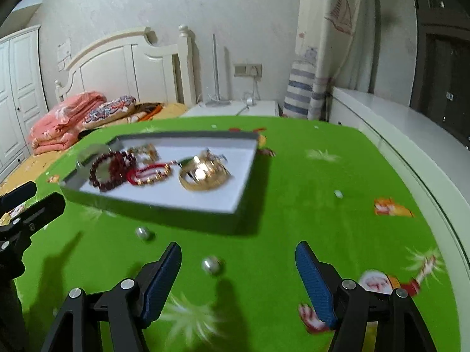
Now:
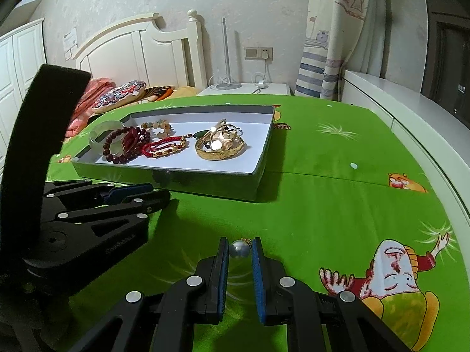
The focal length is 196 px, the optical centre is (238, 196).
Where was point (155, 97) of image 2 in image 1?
[144, 114]
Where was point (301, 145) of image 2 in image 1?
[285, 173]
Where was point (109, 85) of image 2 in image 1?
[100, 99]
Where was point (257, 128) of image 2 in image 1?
[241, 156]
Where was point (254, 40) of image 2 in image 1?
[243, 57]
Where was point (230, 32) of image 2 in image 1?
[220, 48]
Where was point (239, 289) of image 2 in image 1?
[220, 325]
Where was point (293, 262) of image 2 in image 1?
[272, 298]
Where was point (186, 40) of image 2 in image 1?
[176, 55]
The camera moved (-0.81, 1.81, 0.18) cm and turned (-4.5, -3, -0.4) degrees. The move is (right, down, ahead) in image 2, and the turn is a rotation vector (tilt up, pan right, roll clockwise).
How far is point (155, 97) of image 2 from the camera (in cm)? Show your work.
In image 1: (144, 114)
Lens distortion: too large to triangulate
Depth by eye ~ 97.6 cm
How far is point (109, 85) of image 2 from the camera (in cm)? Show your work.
In image 1: (100, 99)
Lens distortion: too large to triangulate
Depth by eye ~ 111.9 cm
